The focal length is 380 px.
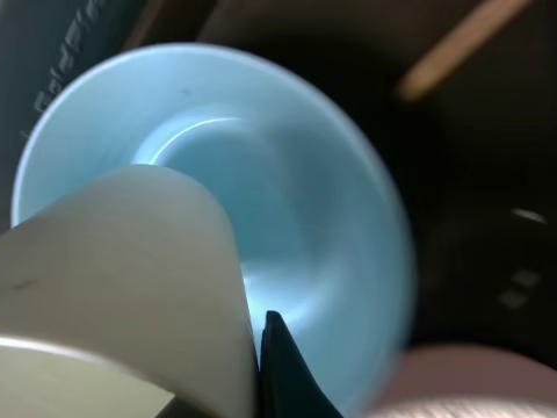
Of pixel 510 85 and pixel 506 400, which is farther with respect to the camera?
pixel 506 400

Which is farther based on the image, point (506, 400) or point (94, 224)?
point (506, 400)

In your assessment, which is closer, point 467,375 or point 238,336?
point 238,336

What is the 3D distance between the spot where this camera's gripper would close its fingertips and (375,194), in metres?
0.069

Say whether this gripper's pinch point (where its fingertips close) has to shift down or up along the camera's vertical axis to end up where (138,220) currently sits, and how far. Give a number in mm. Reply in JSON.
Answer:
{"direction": "up", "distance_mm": 32}

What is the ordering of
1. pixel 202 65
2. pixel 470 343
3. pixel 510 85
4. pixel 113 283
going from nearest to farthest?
pixel 113 283, pixel 202 65, pixel 510 85, pixel 470 343

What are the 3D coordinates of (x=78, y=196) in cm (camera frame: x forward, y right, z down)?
(8.9, -5.0, -0.3)

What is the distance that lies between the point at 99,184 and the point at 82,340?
0.057 m

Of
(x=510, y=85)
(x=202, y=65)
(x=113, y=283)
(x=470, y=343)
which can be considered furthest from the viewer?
(x=470, y=343)

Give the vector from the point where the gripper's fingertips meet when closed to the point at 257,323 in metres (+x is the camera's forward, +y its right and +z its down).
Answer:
(0.061, -0.001, 0.013)

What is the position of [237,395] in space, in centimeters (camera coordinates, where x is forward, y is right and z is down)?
(6.0, -0.7, 3.0)

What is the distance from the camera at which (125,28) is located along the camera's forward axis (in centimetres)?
13.0

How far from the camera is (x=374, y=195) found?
0.134m

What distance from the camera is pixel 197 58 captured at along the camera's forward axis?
3.66 inches

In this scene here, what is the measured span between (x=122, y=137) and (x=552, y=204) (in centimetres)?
14.3

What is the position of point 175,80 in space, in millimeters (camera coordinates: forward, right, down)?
(105, -30, -37)

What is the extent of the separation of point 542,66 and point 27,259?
14.5 centimetres

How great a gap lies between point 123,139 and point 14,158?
4.4 centimetres

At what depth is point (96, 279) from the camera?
63mm

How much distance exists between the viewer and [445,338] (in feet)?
0.468

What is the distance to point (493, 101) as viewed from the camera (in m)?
0.123

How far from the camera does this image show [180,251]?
8.4 cm

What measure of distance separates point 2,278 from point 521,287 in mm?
149

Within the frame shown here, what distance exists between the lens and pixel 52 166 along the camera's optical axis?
0.371 feet

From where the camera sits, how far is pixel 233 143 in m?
0.141

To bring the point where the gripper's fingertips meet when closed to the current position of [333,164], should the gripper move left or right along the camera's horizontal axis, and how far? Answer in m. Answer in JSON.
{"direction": "right", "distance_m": 0.027}

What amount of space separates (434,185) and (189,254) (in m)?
0.089
